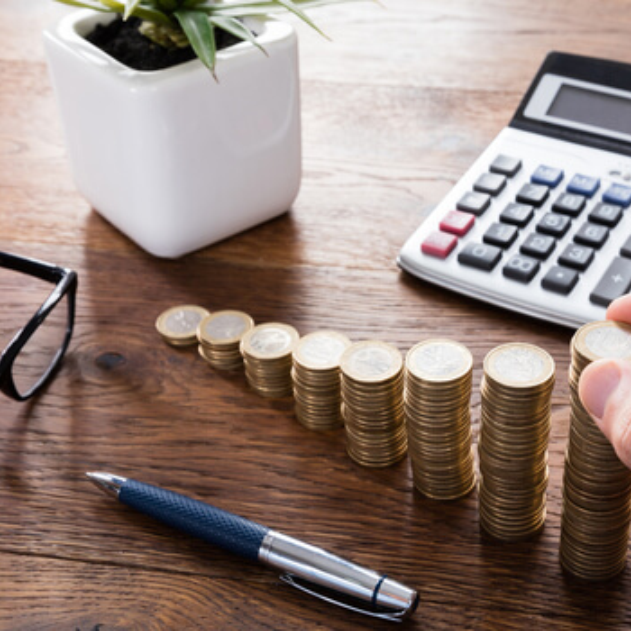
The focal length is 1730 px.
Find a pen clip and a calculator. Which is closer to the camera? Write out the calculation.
Pen clip: at (336, 601), depth: about 59.6 cm
Calculator: at (603, 190), depth: about 78.0 cm
Compare the depths: 59.6 < 78.0
Answer: pen clip
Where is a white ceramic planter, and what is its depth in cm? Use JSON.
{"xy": [181, 136], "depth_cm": 71.6}
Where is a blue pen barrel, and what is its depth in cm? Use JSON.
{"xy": [195, 518], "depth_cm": 61.6}
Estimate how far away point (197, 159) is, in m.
0.728
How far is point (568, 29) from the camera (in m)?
1.003
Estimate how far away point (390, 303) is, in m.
0.743
